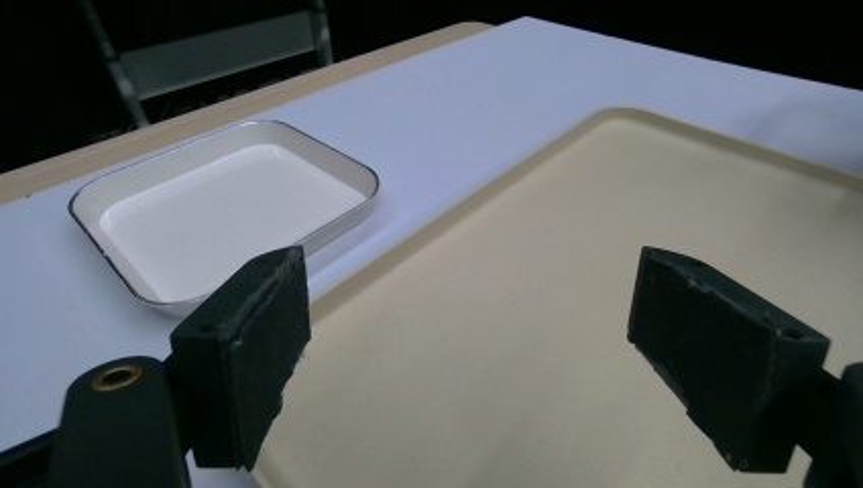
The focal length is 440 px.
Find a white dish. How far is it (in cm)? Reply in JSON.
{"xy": [222, 208], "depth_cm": 29.6}
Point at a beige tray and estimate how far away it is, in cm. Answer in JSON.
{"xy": [568, 306], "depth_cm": 23.2}
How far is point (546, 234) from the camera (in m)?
0.272
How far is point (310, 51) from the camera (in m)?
1.809
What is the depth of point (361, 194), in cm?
30.8
